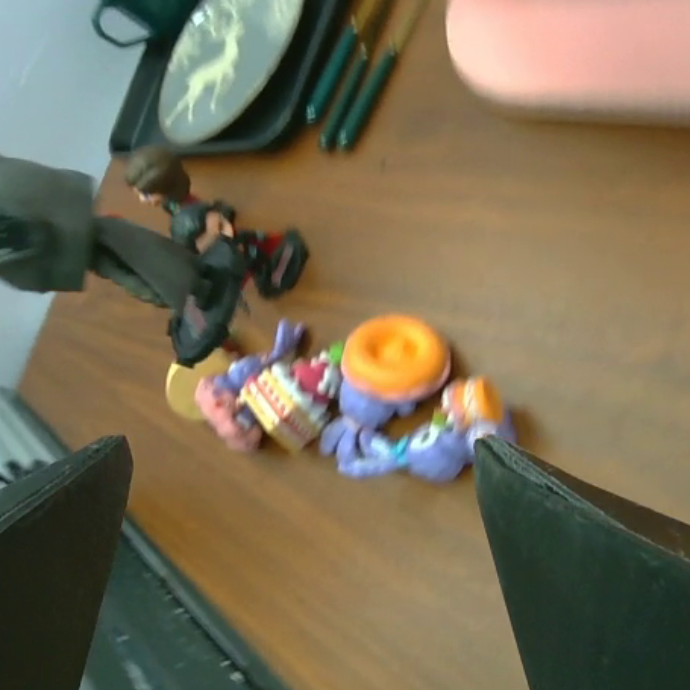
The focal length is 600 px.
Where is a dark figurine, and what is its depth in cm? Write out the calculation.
Location: (273, 257)
Edges: (187, 205), (299, 276)
Apparent size = √((299 − 187)² + (276 − 205)²) = 133 px
True size ≈ 9.8 cm
Depth = focal length × true size ÷ apparent size = 600 × 9.8 ÷ 133 = 44.2 cm
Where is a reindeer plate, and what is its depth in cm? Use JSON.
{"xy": [234, 41], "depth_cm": 60.7}
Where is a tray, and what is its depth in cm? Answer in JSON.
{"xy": [273, 114], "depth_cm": 51.8}
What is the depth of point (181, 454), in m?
0.499
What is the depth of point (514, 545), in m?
0.118
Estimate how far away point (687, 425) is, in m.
0.258
